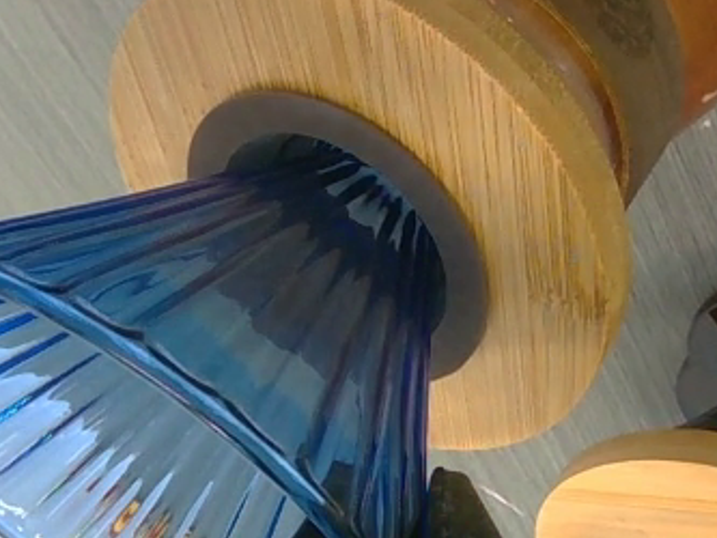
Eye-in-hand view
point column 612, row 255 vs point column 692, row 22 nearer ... point column 612, row 255
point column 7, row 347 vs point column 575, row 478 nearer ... point column 7, row 347
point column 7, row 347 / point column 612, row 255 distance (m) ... 0.10
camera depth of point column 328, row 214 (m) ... 0.15
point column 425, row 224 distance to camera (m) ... 0.16
